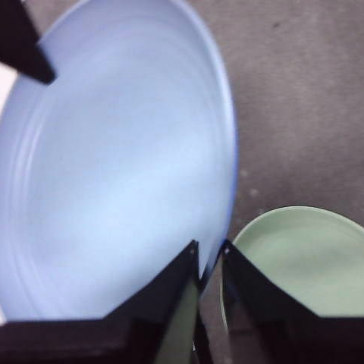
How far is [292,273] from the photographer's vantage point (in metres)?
0.337

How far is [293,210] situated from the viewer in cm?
31.3

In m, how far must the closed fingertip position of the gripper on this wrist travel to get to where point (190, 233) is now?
0.021

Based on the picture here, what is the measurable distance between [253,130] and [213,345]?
270mm

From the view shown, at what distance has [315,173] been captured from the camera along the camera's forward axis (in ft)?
1.059

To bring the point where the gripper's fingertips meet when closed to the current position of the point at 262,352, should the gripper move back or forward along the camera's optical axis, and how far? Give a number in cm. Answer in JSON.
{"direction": "back", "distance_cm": 6.0}

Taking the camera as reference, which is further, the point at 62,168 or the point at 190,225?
the point at 62,168

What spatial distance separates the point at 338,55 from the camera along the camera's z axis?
30.5cm

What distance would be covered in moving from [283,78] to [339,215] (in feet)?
0.501

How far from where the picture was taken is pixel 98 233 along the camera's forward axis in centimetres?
18.3

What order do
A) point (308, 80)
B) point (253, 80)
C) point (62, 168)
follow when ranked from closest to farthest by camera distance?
point (62, 168), point (308, 80), point (253, 80)

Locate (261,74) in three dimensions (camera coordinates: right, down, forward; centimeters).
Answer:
(8.5, -11.6, 36.5)

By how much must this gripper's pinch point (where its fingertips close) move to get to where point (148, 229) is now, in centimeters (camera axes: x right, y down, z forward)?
(-2.7, -0.4, 3.4)

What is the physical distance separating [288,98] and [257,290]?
0.290 meters

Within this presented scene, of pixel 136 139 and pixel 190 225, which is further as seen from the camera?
pixel 136 139

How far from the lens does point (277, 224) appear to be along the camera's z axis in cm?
33.5

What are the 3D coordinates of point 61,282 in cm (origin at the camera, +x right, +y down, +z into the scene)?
(-6.4, 5.4, 19.0)

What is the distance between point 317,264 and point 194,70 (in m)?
0.238

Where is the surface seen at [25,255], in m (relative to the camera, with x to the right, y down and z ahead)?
(-0.088, 0.042, 0.204)

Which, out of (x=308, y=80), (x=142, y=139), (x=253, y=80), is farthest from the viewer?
(x=253, y=80)

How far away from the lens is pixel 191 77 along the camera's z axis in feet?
0.523

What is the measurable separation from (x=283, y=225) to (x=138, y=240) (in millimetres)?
204

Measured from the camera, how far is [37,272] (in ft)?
0.653

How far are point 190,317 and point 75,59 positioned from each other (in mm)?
151

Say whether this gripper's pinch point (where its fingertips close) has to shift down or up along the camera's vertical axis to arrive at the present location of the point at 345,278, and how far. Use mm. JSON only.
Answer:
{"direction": "down", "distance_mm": 60}

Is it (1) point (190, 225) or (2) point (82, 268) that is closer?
(1) point (190, 225)

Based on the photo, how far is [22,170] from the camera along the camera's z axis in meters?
0.213
